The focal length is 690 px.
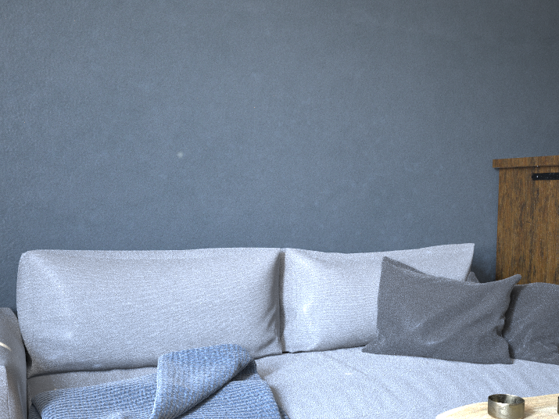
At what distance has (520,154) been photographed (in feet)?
10.8

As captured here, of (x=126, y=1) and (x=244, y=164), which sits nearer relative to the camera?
(x=126, y=1)

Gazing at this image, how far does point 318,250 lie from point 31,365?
3.98 feet

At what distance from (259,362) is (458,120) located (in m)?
1.51

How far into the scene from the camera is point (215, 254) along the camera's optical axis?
2395mm

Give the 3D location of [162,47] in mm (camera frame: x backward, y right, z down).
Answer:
(-2596, -428, -593)

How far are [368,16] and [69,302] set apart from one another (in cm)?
170

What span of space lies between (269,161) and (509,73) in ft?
4.28

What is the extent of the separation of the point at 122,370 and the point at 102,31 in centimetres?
119

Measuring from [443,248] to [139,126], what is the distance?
4.28 ft

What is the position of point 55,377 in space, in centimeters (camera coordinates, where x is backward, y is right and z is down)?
(-209, -67, 50)

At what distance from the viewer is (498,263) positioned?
3214 millimetres

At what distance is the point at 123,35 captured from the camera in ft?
8.33

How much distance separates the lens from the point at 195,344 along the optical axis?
7.37 feet

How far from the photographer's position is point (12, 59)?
2395mm

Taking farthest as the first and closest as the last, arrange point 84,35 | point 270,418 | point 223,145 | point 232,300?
point 223,145
point 84,35
point 232,300
point 270,418

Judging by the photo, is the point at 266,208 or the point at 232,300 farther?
the point at 266,208

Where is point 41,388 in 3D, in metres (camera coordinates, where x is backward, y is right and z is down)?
(-1.98, -0.67, 0.51)

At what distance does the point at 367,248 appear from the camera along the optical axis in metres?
2.97

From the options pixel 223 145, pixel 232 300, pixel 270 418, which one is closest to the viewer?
pixel 270 418

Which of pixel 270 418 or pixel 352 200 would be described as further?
pixel 352 200

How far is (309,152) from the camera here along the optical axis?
2845mm

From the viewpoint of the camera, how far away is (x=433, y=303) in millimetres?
2374
